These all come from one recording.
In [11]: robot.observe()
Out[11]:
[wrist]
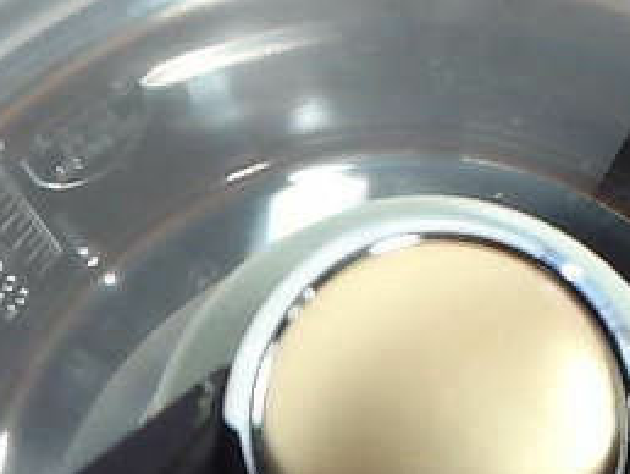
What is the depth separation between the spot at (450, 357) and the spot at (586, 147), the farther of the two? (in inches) 5in
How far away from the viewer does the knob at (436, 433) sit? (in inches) 4in
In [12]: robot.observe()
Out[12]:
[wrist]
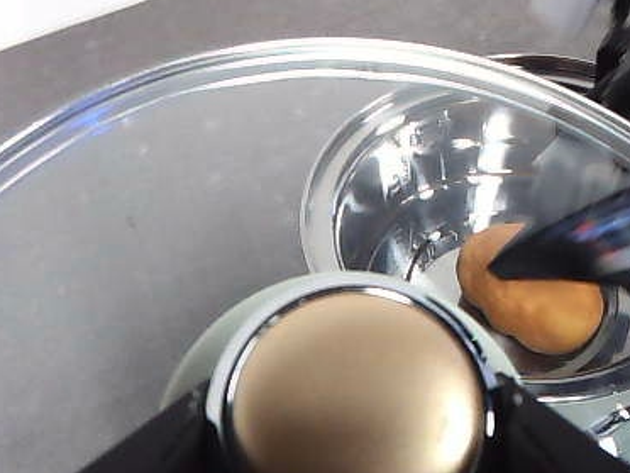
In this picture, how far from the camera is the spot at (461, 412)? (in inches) 4in
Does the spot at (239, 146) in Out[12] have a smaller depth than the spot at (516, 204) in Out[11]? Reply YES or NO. NO
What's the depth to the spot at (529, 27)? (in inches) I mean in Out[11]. 9in
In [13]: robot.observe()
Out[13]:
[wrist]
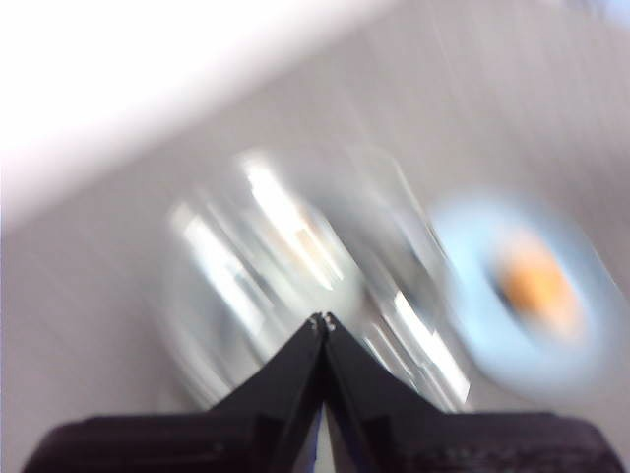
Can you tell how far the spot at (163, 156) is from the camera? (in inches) 29in
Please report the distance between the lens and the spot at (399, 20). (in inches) 36in
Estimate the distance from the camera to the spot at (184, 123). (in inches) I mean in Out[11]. 9in
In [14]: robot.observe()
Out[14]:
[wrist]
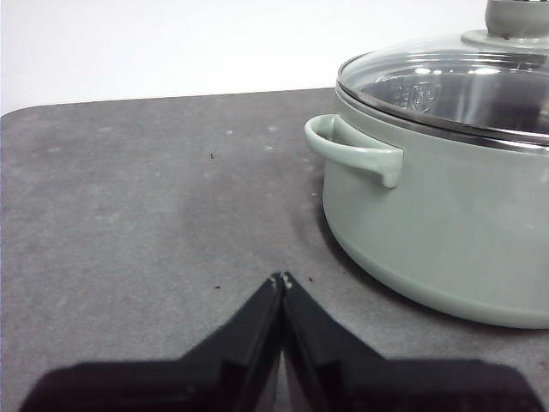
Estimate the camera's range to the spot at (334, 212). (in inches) 12in
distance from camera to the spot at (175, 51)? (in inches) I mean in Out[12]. 31in
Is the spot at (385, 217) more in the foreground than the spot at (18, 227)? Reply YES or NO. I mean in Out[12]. YES
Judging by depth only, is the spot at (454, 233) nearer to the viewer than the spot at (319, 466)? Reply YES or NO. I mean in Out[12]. NO
